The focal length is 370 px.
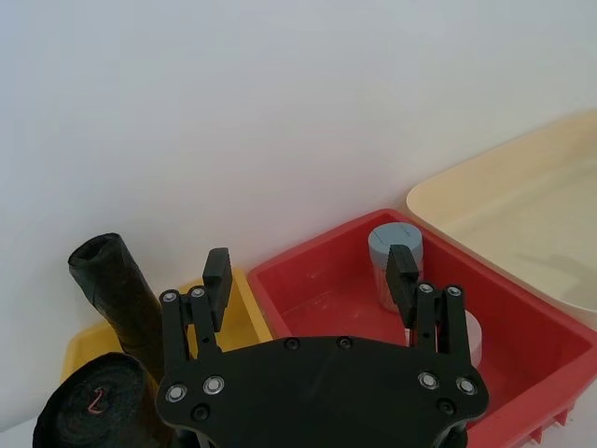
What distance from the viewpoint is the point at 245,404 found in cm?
9.9

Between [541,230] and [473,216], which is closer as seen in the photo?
[541,230]

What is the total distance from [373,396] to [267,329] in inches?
8.26

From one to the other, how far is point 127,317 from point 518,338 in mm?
312

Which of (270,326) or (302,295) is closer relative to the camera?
(270,326)

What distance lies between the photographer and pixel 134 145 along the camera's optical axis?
30.2 centimetres

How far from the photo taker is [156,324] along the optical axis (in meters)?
0.328

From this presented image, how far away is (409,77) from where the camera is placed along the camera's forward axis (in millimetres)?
383

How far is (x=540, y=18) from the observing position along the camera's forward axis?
0.410 m

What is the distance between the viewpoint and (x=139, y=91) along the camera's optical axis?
289 mm

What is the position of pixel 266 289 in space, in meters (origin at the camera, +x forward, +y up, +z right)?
(0.381, -0.067, -0.033)

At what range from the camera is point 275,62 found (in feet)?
1.066

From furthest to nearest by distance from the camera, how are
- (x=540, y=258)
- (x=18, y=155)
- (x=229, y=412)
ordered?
(x=540, y=258), (x=18, y=155), (x=229, y=412)

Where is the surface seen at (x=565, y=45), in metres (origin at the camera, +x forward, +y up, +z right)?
(0.438, 0.217, 0.323)

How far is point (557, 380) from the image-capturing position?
211 millimetres

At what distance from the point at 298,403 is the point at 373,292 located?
0.313 metres

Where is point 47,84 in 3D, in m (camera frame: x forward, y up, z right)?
(0.262, 0.102, -0.181)

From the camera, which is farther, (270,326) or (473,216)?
(473,216)

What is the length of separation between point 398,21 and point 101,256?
0.343 m

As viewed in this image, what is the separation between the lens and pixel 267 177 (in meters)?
0.363

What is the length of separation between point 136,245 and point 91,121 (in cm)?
11.1

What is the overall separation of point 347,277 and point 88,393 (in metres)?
0.295

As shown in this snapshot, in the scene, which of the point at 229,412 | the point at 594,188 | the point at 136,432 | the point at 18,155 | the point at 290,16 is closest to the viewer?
the point at 229,412
